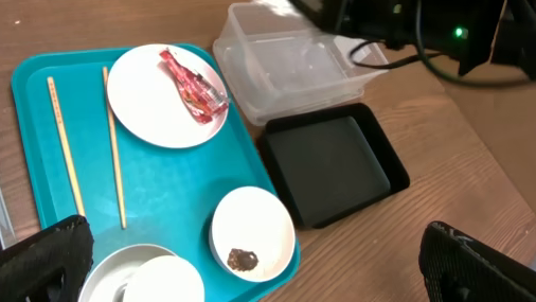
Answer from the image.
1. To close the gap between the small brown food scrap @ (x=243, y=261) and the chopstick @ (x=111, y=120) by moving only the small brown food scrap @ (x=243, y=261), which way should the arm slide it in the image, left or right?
left
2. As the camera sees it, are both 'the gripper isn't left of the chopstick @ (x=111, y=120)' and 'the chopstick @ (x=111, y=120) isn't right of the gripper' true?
yes
